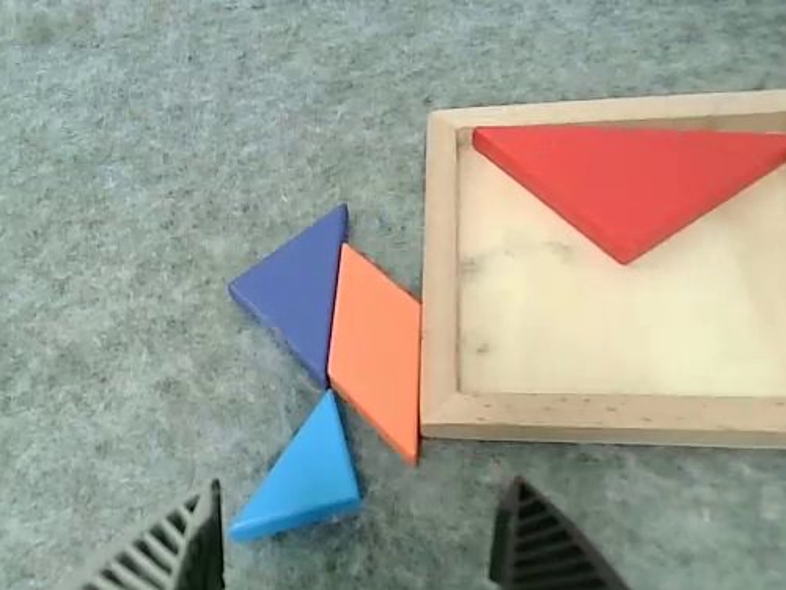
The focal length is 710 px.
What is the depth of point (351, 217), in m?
0.233
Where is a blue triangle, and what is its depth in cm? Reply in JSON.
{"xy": [301, 477], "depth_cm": 18.0}
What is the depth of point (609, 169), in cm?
21.8
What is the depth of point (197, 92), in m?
0.279
